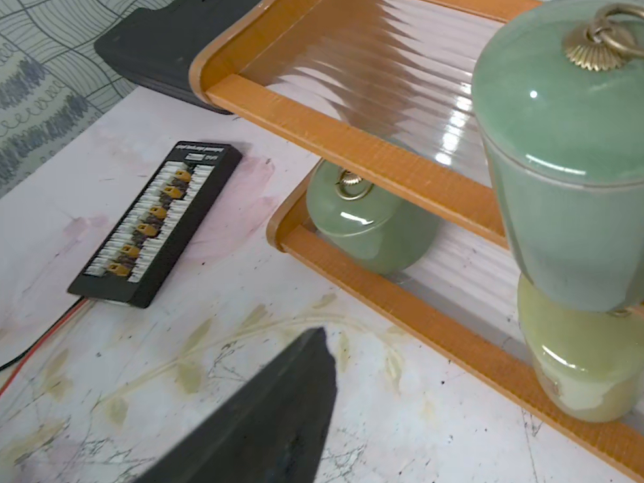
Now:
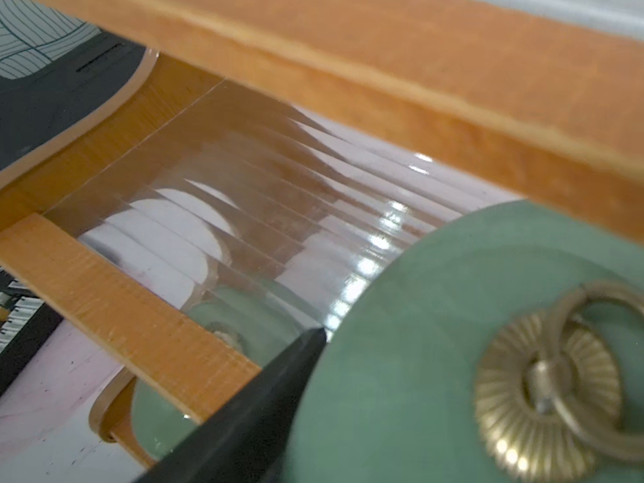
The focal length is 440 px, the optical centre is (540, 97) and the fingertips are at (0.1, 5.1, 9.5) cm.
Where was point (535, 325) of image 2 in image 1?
[590, 17]
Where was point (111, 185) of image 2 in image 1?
[276, 57]
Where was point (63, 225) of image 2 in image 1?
[253, 80]
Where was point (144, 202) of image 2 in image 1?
[290, 76]
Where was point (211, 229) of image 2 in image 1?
[332, 102]
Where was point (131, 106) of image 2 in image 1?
[281, 1]
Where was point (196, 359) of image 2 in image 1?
[364, 145]
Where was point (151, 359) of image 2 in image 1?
[336, 146]
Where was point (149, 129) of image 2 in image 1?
[292, 20]
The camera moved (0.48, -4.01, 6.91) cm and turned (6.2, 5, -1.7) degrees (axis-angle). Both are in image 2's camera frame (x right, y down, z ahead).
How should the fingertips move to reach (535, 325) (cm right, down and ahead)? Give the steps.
Match in image 1: (590, 17)
Lens distortion: small, but non-square pixels can throw off triangulation
Depth ≈ 6.7 cm
Right of the camera ≈ -0.1 cm
Down from the camera ≈ 3.2 cm
Offset = (right, down, depth) − fingertips = (-0.1, 3.2, 6.7) − (0.1, 5.1, 9.5) = (-0.2, -1.9, -2.8) cm
Between the fingers? no
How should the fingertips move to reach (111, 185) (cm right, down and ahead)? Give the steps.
Match in image 1: (276, 57)
Lens distortion: small
Corrected for the turn = (276, 57) rotated by (-6.2, -5, 1.7) degrees = (223, 95)
Parallax in x = 223 − 111 = 112 px
Pixels from centre = 223 − 540 = -317 px
Depth = (focal length × move right − pixels from centre × move ahead) ÷ parallax = (440 × 0.48 − (-317) × 6.91) ÷ 112 = (211.2 − (-2190.47)) ÷ 112 = 2401.67 ÷ 112 = 21.4 cm
Right of the camera ≈ -21.0 cm
Down from the camera ≈ 4.0 cm
Offset = (right, down, depth) − fingertips = (-21.0, 4.0, 21.4) − (0.1, 5.1, 9.5) = (-21.1, -1.1, 11.9) cm
Between the fingers? no
